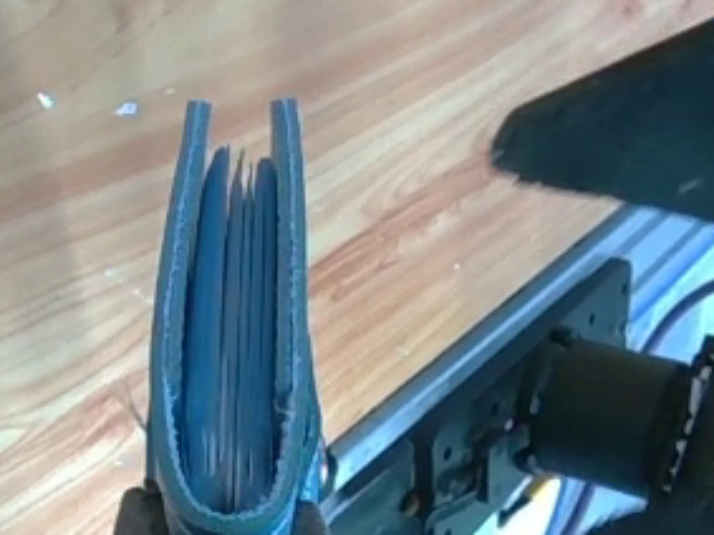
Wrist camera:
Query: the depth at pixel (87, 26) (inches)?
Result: Approximately 10.0 in.
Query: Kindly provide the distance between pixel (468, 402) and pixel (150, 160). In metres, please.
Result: Approximately 0.212 m.
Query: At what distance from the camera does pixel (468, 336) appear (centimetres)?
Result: Approximately 46.0 cm.
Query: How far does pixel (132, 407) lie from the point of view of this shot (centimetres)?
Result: Approximately 28.9 cm.
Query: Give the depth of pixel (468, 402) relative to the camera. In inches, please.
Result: Approximately 17.7 in.
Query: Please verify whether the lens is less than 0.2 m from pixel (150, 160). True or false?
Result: False.
